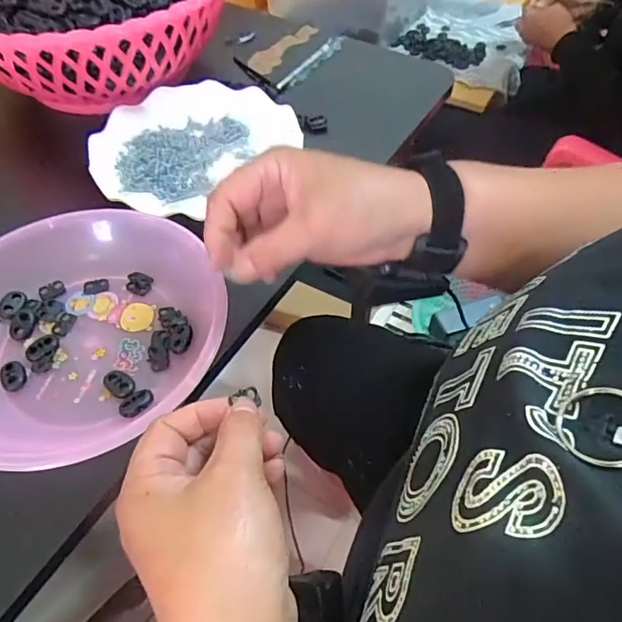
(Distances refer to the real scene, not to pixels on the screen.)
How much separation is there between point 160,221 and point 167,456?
0.643ft

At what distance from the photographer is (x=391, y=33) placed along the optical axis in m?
1.03

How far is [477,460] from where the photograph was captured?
7.14 inches

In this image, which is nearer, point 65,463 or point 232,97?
point 65,463

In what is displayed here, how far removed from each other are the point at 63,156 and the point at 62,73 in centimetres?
26.1

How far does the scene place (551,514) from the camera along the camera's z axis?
0.490ft

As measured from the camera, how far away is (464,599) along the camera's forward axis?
15.0 cm

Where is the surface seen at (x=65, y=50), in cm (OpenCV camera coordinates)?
(-19.9, -21.1, 40.8)

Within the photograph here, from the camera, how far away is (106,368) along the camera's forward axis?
0.34 metres

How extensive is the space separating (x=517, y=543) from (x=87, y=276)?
0.34 metres

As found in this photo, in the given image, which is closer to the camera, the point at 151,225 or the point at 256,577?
the point at 256,577

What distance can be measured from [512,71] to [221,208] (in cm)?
92.0

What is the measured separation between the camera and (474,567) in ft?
0.50

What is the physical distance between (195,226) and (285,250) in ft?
0.48

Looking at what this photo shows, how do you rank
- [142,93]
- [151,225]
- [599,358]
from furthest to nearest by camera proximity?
[142,93] > [151,225] > [599,358]

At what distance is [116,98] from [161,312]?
0.25 m

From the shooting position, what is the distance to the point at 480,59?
101.8 centimetres

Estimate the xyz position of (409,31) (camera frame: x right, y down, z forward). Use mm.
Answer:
(209, -593, 1059)

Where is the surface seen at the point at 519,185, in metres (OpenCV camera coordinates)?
(0.131, -0.079, 0.312)

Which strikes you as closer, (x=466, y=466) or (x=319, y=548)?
(x=466, y=466)

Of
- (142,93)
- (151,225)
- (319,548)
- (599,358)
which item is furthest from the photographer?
(319,548)

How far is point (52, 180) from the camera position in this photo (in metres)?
0.69

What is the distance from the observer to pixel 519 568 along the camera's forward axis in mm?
145
